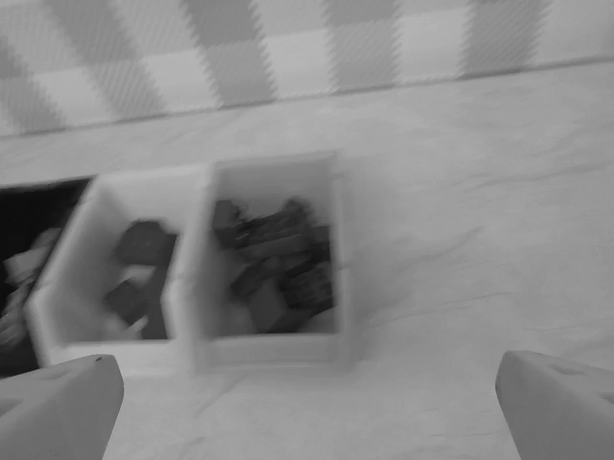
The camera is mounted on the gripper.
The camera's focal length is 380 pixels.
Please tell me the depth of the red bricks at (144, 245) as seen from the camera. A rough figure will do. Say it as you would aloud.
thirty-seven centimetres
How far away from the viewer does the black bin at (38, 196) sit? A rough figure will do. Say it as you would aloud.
thirty-eight centimetres
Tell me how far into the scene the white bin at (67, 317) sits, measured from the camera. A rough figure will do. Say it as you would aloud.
thirty centimetres
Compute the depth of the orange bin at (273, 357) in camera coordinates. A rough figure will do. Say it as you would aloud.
twenty-seven centimetres
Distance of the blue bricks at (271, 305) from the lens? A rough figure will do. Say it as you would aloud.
twenty-eight centimetres
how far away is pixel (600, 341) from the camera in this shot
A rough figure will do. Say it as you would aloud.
twenty-seven centimetres
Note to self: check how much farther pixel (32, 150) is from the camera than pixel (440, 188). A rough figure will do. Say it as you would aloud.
eighteen centimetres
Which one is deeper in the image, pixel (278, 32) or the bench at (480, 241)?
pixel (278, 32)
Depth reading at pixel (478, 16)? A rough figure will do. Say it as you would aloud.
forty-six centimetres
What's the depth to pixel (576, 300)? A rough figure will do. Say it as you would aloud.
twenty-nine centimetres
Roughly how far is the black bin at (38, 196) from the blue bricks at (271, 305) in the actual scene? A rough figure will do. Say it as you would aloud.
twenty-eight centimetres
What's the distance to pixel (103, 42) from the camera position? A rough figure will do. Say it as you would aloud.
fifty centimetres
